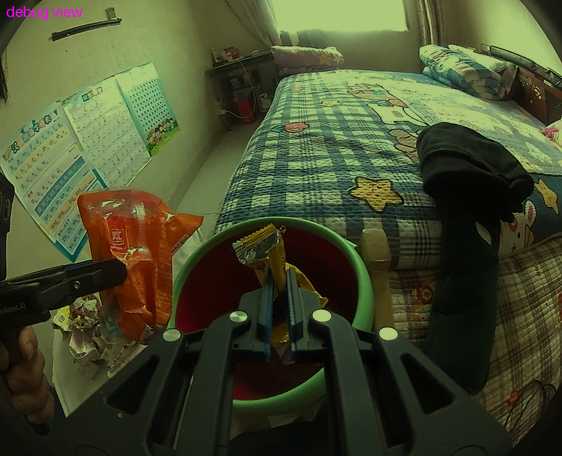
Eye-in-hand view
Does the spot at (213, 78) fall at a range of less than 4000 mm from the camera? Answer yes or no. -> yes
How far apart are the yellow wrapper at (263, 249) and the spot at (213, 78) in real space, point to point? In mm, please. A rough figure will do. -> 2370
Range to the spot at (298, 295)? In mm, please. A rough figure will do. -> 93
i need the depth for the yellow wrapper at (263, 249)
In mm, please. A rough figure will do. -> 125
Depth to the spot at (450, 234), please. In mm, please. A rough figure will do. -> 272
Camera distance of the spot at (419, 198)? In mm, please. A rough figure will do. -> 327
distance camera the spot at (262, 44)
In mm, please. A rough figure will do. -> 1718
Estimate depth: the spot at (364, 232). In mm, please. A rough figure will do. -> 232
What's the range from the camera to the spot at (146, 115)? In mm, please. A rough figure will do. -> 1031
